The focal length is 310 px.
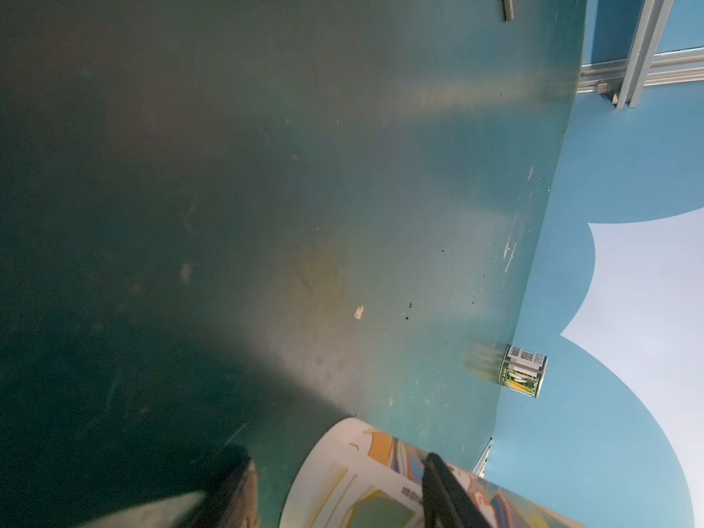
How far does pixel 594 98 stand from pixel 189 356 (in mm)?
759

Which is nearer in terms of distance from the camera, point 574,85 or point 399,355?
point 399,355

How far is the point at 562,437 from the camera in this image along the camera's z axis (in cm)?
55.5

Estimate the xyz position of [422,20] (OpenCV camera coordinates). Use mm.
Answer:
(25, -83, 117)

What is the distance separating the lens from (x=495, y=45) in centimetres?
18.5

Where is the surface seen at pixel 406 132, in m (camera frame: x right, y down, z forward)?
(0.021, -0.049, 0.126)

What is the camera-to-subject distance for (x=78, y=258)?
1.93 inches

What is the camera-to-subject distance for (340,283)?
0.109m

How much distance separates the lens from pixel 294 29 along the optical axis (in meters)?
0.073

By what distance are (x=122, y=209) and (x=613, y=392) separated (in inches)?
27.65

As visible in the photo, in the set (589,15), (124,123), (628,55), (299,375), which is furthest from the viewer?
(628,55)

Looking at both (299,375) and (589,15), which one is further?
(589,15)

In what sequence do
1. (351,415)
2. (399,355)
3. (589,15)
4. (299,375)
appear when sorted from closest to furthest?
1. (299,375)
2. (351,415)
3. (399,355)
4. (589,15)

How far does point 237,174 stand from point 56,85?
0.101 ft

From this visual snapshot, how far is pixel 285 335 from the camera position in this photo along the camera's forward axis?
92 mm

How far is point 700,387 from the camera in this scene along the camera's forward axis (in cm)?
48.6

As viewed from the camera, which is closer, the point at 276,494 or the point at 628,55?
the point at 276,494

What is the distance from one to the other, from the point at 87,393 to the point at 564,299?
67.1 cm

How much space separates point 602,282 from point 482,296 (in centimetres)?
39.1

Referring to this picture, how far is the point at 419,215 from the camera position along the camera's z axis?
0.151 m

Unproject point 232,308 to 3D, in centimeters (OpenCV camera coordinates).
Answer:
(-2.9, 1.0, 7.5)

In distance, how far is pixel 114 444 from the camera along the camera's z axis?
0.192ft

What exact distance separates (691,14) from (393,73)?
23.45 inches
